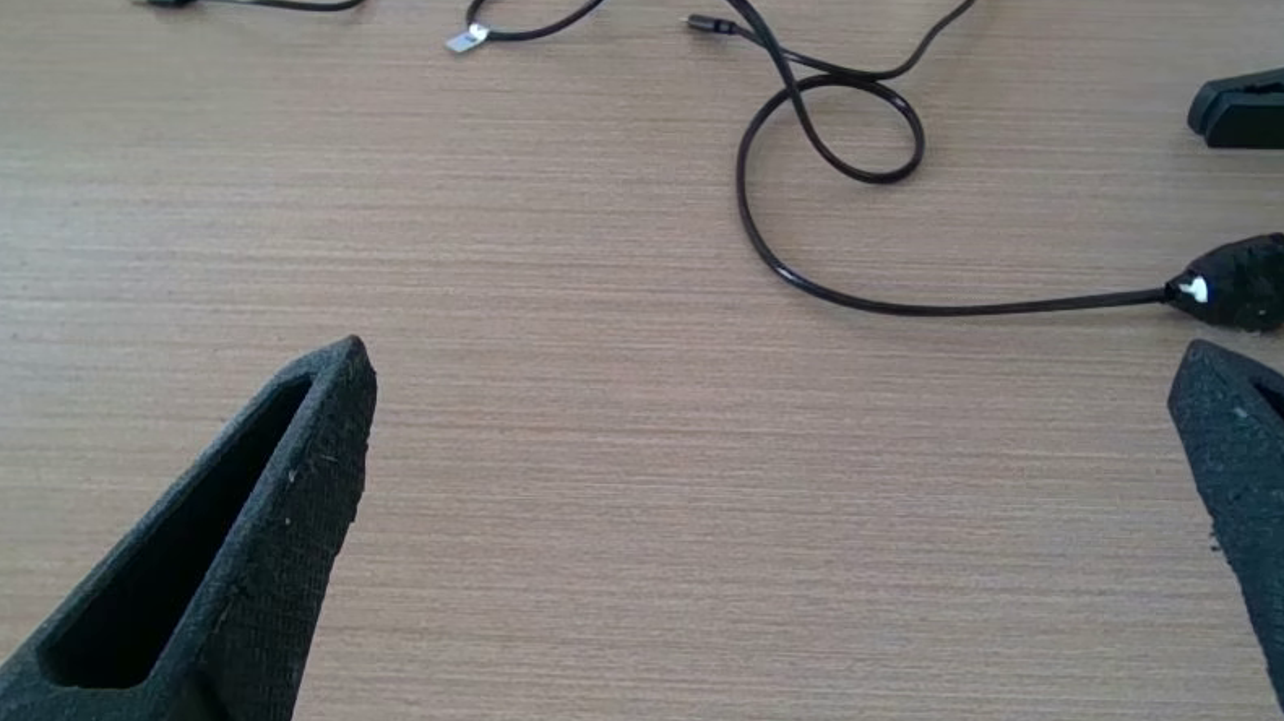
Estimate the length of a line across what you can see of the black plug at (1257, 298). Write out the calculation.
Physical span ≈ 3.1 cm
Opposite edges: (1232, 242), (1271, 330)
Span in the image = √((1271 - 1232)² + (330 - 242)²) = 96 px
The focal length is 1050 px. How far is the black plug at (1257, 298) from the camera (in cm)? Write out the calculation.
Depth = focal length · physical span / span in the image = 1050 · 3.1 / 96 = 33.9 cm
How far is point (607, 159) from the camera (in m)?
0.392
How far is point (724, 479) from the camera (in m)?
0.311
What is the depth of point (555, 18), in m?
0.445
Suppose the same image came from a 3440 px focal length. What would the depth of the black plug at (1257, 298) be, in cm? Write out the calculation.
Depth = focal length · physical span / span in the image = 3440 · 3.1 / 96 = 111.1 cm
